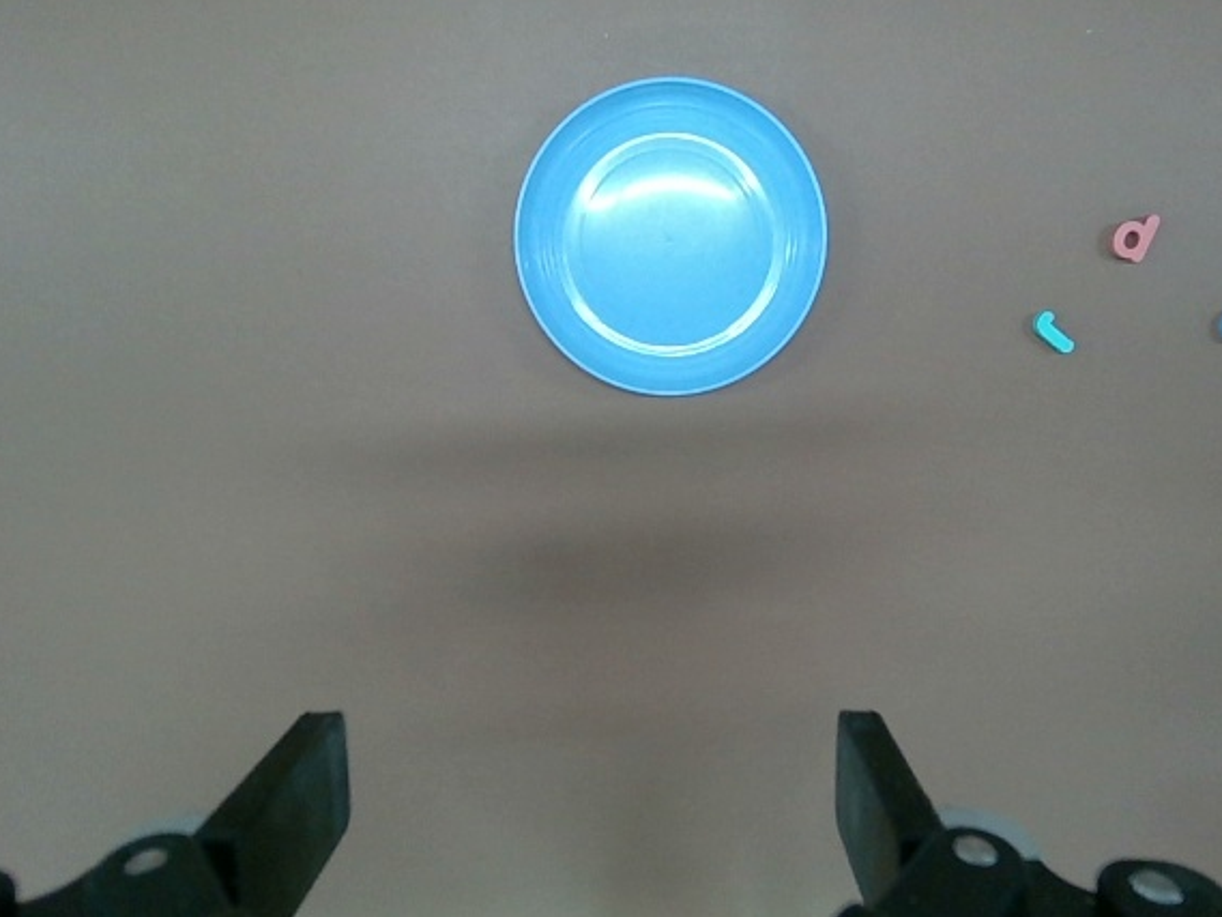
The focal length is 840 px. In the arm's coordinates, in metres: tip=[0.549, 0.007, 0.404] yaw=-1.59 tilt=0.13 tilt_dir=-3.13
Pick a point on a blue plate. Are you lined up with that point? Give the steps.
Blue plate: at (671, 211)
Where the gripper would land: (628, 382)
Offset right in the picture ≈ 0.030 m
Offset up in the picture ≈ 0.109 m
Picture right, in the arm's axes = (cos(yaw), sin(yaw)) = (cos(-1.59), sin(-1.59)) = (-0.019, -1.000)
Picture up, in the arm's axes = (-sin(yaw), cos(yaw)) = (1.000, -0.019)
Move = offset right × picture right + offset up × picture up = 0.030 × (-0.019, -1.000) + 0.109 × (1.000, -0.019) = (0.108, -0.032) m
New position = tip + move = (0.549, 0.007) + (0.108, -0.032) = (0.657, -0.025) m
Length of the move = √(0.108² + (-0.032)²) = 0.113 m
Lined up (within 0.02 m)? 0.113 ≥ 0.02, so no
